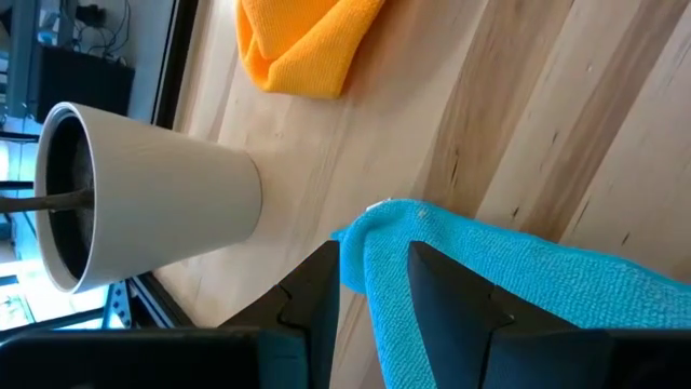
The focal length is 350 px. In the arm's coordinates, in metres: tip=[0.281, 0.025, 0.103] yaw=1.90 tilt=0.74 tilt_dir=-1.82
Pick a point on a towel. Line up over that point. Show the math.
Towel: at (561, 282)
Where the gripper would land: (477, 237)
Gap right in the image ≈ 0.040 m
Gap up in the image ≈ -0.016 m
Image right, in the arm's axes = (cos(yaw), sin(yaw)) = (cos(1.90), sin(1.90)) = (-0.323, 0.946)
Image up, in the arm's axes = (-sin(yaw), cos(yaw)) = (-0.946, -0.323)
Move = gap right · image right + gap up · image up = 0.040 · (-0.323, 0.946) + (-0.016) · (-0.946, -0.323) = (0.002, 0.043) m
Goal = tip + move = (0.281, 0.025) + (0.002, 0.043) = (0.283, 0.068) m
Length of the move = √(0.002² + 0.043²) = 0.043 m
Lined up before moving (within 0.02 m)? 0.043 ≥ 0.02, so no
